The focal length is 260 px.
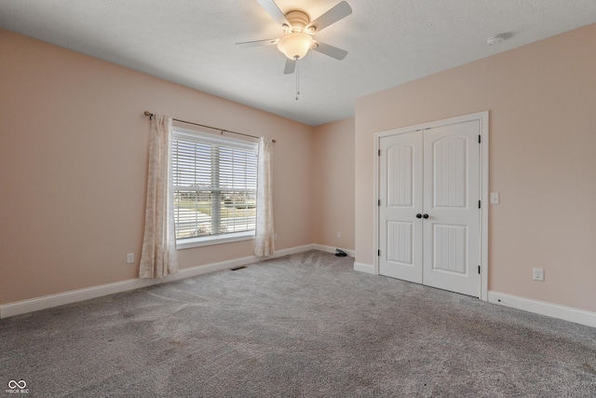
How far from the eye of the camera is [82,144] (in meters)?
2.93

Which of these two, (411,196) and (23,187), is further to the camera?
(411,196)

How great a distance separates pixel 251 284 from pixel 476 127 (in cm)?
341

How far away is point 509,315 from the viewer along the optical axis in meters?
2.57

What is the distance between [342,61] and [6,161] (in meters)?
3.63

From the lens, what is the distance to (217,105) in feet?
13.7

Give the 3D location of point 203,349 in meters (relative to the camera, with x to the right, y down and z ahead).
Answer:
(-0.73, 1.16, 1.98)

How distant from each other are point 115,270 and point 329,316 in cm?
263

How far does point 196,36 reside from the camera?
2.59 m

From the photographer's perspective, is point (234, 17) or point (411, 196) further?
point (411, 196)

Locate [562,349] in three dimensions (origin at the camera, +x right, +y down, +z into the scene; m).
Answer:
(2.05, 1.16, 2.00)

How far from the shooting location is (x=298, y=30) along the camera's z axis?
2285 millimetres

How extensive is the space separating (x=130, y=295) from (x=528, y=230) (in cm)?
448

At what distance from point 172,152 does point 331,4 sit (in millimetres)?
2748

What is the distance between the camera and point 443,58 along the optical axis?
9.74ft

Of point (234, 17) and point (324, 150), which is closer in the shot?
point (234, 17)

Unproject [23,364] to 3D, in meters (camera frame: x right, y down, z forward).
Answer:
(-1.90, 1.15, 1.78)

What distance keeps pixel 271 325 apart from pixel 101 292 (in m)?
2.17

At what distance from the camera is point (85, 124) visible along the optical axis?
9.66ft

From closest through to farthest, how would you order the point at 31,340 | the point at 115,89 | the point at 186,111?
the point at 31,340, the point at 115,89, the point at 186,111

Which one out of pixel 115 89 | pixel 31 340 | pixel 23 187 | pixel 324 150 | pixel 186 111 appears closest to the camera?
pixel 31 340

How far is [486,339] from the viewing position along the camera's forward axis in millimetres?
2129

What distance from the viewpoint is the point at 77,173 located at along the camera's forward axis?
2.89 meters
